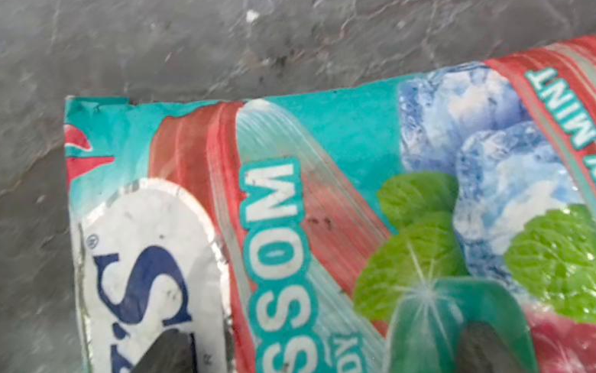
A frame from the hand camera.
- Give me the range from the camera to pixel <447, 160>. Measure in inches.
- That's 3.6 in.
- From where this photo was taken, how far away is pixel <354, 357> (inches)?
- About 3.6 in from the camera.
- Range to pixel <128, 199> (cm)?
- Looks like 9.5 cm.
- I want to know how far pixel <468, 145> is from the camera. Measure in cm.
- 9.0 cm from the camera.
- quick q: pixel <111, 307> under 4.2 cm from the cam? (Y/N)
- N
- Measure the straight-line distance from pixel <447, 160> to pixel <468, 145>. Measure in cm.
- They're about 0.5 cm apart.
